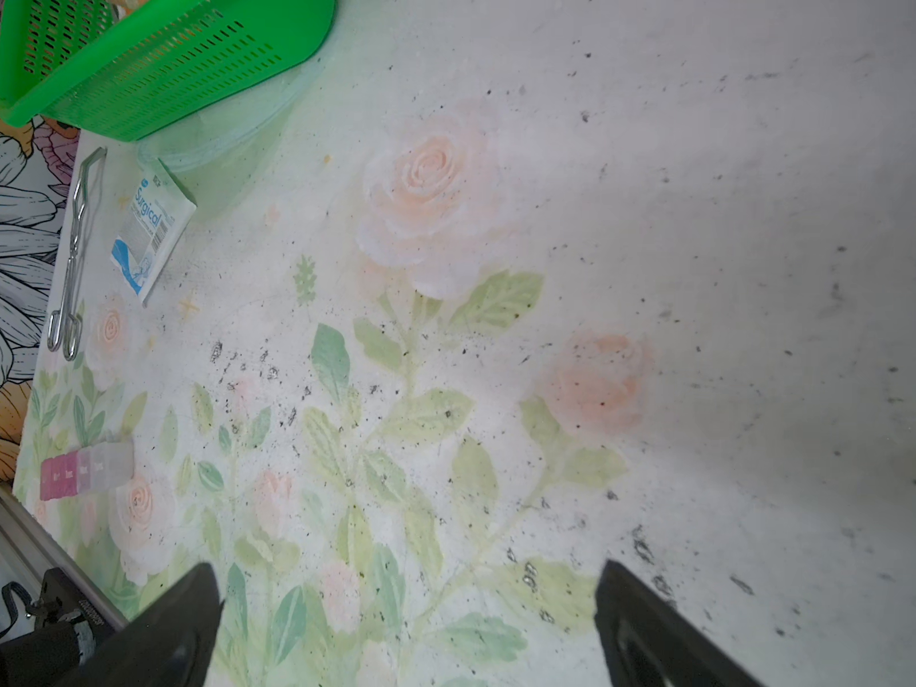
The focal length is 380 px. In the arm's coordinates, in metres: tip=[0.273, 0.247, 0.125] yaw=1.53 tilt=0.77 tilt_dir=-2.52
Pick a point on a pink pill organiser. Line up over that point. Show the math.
Pink pill organiser: at (86, 471)
Going straight down, the gripper lands at: (520, 492)
Error right in the image ≈ -0.401 m
Error up in the image ≈ -0.013 m (as if seen from straight overhead; perspective puts the point's pixel above the landing spot)
Image right, in the arm's axes = (cos(yaw), sin(yaw)) = (cos(1.53), sin(1.53)) = (0.041, 0.999)
Image up, in the arm's axes = (-sin(yaw), cos(yaw)) = (-0.999, 0.041)
Move = error right * image right + error up * image up = -0.401 * (0.041, 0.999) + (-0.013) * (-0.999, 0.041) = (-0.003, -0.401) m
New position = tip + move = (0.273, 0.247) + (-0.003, -0.401) = (0.270, -0.154) m
Distance to move = sqrt((-0.003)^2 + (-0.401)^2) = 0.401 m
Already lined up (within 0.02 m)? 0.401 >= 0.02, so no
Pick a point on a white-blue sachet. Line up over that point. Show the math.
White-blue sachet: at (153, 233)
Going straight down, the gripper lands at: (520, 492)
Error right in the image ≈ -0.340 m
Error up in the image ≈ 0.199 m
Image right, in the arm's axes = (cos(yaw), sin(yaw)) = (cos(1.53), sin(1.53)) = (0.041, 0.999)
Image up, in the arm's axes = (-sin(yaw), cos(yaw)) = (-0.999, 0.041)
Move = error right * image right + error up * image up = -0.340 * (0.041, 0.999) + 0.199 * (-0.999, 0.041) = (-0.213, -0.332) m
New position = tip + move = (0.273, 0.247) + (-0.213, -0.332) = (0.060, -0.085) m
Distance to move = sqrt((-0.213)^2 + (-0.332)^2) = 0.394 m
Already lined up (within 0.02 m)? 0.394 >= 0.02, so no
